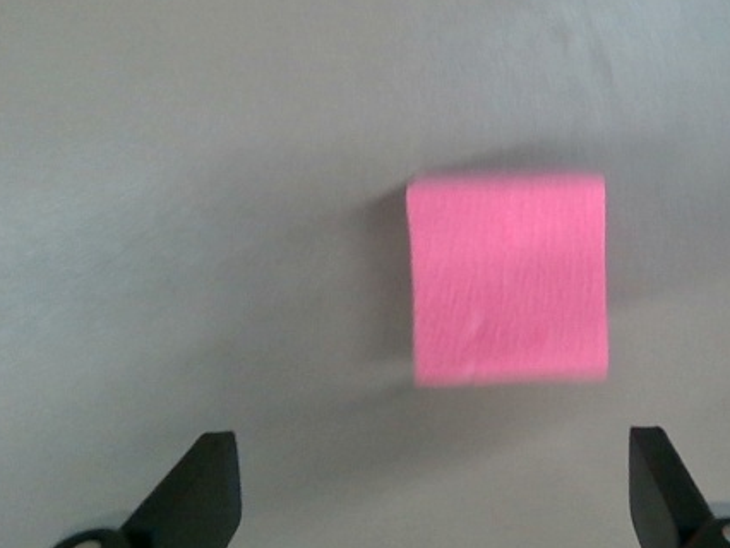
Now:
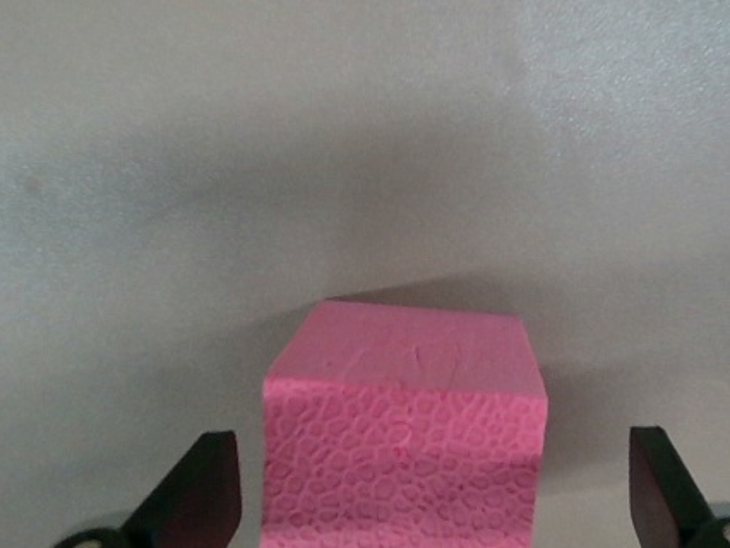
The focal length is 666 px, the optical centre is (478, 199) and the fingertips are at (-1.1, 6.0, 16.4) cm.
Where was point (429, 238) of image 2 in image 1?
[497, 127]
